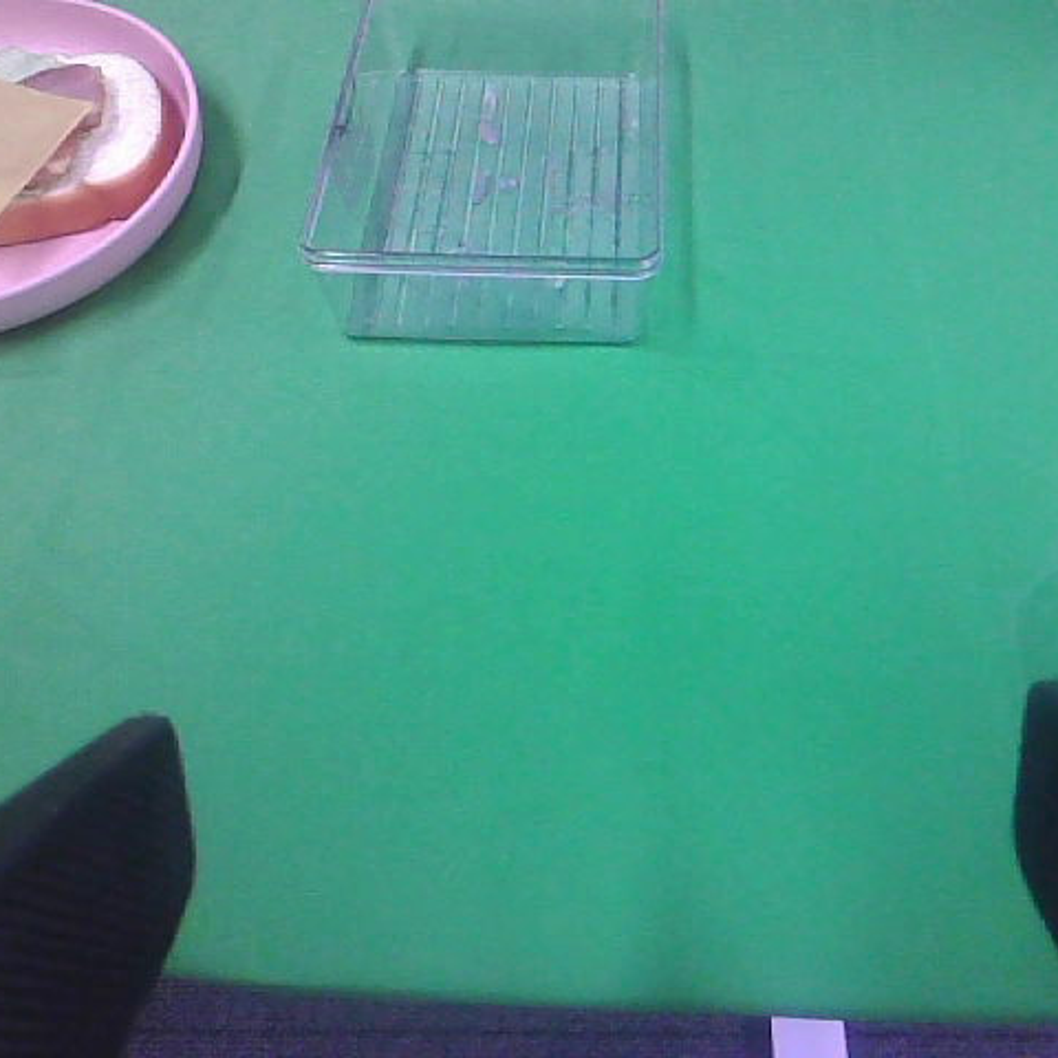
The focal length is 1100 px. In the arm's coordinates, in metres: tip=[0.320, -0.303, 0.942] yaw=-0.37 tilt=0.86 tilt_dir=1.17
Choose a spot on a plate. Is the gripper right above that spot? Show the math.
Plate: pixel (14, 298)
Spot straight below the gripper: (537, 968)
Gap right in the picture ≈ -0.197 m
Gap up in the picture ≈ 0.230 m
Picture right, in the arm's axes = (cos(yaw), sin(yaw)) = (cos(-0.37), sin(-0.37)) = (0.932, -0.362)
Picture up, in the arm's axes = (-sin(yaw), cos(yaw)) = (0.362, 0.932)
Move = gap right * picture right + gap up * picture up = -0.197 * (0.932, -0.362) + 0.230 * (0.362, 0.932) = (-0.100, 0.286) m
New position = tip + move = (0.320, -0.303) + (-0.100, 0.286) = (0.220, -0.017) m
Distance to move = sqrt((-0.100)^2 + 0.286^2) = 0.303 m
Lined up (within 0.02 m)? 0.303 >= 0.02, so no
